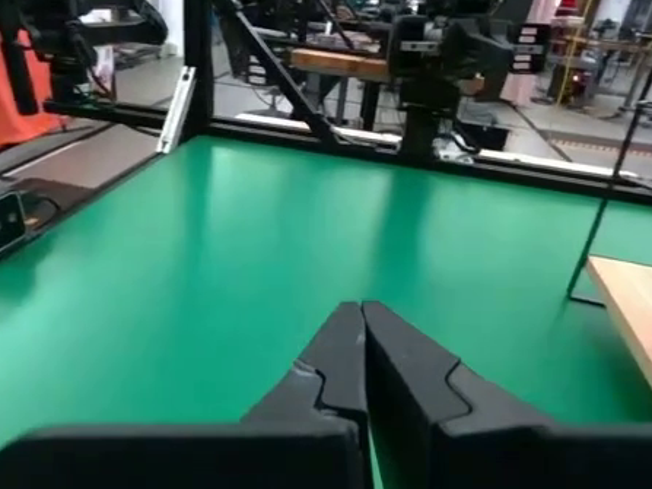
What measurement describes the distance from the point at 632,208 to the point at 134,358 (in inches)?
27.66

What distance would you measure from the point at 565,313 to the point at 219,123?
56.9 cm

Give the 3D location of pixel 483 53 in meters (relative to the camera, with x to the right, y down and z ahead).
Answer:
(0.165, -0.200, 0.502)

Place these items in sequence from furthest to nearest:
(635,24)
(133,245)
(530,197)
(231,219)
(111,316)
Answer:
(635,24)
(530,197)
(231,219)
(133,245)
(111,316)

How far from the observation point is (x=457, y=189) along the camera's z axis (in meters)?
0.675

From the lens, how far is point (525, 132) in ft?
9.462

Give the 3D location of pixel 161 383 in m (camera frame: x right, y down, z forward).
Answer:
(-0.103, 0.086, 0.290)

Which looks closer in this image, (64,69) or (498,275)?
(498,275)

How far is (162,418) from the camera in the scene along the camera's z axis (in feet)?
0.877

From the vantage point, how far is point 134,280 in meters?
0.381

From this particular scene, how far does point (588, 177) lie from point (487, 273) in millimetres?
382

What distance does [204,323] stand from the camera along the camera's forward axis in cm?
34.5

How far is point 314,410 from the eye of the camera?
60 mm

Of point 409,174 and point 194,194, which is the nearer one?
point 194,194

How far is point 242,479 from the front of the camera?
0.117 ft

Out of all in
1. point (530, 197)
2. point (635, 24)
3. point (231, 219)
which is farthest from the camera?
point (635, 24)

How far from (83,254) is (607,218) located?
640mm

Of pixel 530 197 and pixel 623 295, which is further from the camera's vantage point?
pixel 530 197

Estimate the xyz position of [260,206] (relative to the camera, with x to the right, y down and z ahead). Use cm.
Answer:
(-7.6, -4.4, 54.4)

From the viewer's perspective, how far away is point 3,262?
1.248 ft

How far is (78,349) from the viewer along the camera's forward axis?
11.99 inches

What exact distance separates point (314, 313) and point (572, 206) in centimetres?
47.2

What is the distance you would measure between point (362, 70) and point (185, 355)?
4.475 ft
